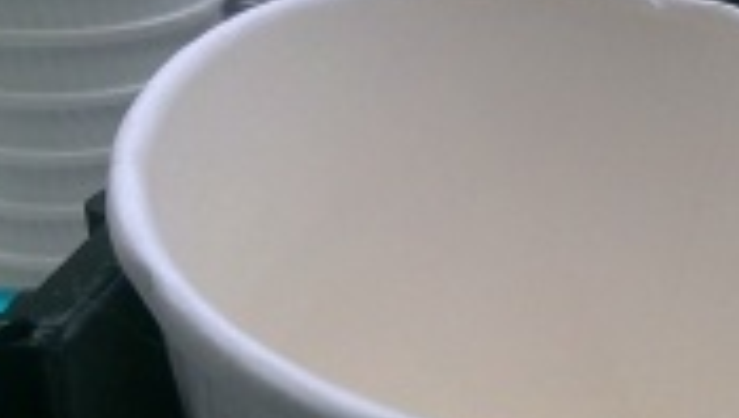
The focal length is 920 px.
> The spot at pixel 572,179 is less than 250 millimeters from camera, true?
yes
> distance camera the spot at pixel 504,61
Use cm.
Looks like 9.8 centimeters.
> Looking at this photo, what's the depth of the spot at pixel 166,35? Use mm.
About 219 millimeters.
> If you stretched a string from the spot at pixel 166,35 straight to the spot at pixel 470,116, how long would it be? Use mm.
Just about 136 millimeters.
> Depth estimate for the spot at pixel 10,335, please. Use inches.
3.0 inches from the camera.
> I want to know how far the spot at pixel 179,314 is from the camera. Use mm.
It's 63 millimeters away.
